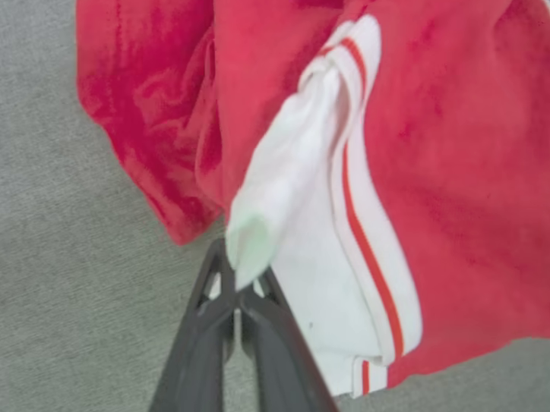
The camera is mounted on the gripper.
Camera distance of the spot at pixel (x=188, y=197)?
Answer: around 170 millimetres
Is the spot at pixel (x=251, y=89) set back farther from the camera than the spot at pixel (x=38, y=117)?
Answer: no
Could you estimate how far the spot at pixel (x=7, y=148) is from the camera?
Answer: around 185 millimetres
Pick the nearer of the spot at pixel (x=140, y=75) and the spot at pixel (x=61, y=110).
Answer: the spot at pixel (x=140, y=75)
